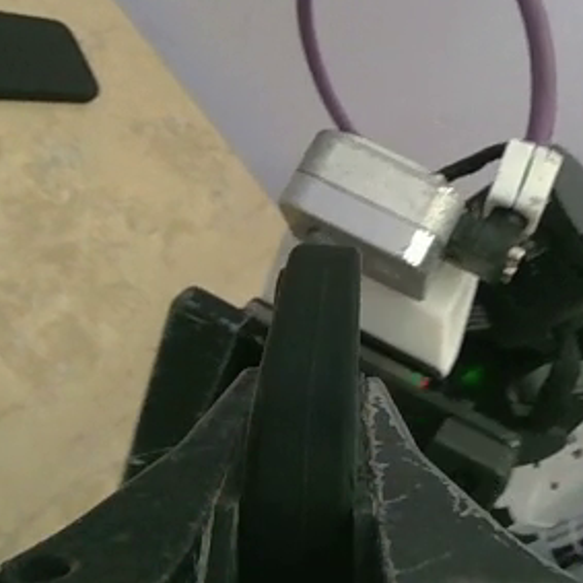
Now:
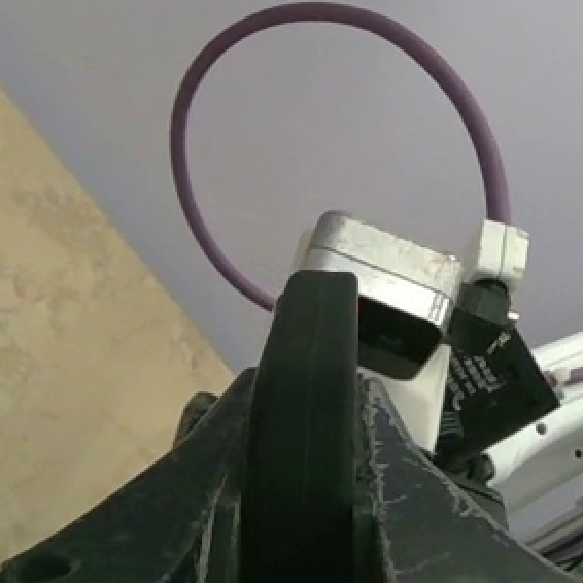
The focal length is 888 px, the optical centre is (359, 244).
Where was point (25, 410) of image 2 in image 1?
[131, 346]
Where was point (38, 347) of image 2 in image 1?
[148, 281]
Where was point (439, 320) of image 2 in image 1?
moved
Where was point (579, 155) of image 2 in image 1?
out of view
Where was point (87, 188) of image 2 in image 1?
[209, 115]
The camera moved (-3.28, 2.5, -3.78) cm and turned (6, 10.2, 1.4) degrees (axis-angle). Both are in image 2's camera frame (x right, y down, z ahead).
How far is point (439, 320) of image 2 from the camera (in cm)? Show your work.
Match in image 1: it moved, so can't triangulate
Estimated depth ≈ 22.3 cm
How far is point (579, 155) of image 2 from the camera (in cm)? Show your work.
Match in image 1: out of view, so can't triangulate
Estimated depth ≈ 86.3 cm
